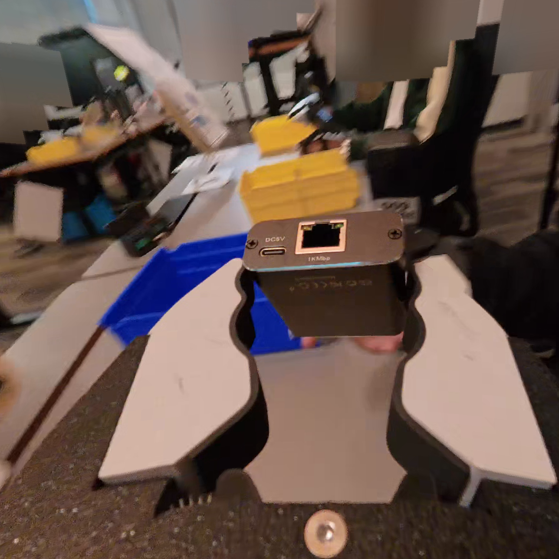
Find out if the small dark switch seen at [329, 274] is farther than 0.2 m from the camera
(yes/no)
No.
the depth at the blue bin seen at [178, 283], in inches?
Roughly 26.6 in.
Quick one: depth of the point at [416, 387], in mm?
Roughly 71 mm.
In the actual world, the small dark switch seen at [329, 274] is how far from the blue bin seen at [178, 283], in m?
Roughly 0.596 m.
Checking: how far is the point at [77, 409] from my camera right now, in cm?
Roughly 7.6 cm.
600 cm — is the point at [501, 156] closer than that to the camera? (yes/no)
Yes.
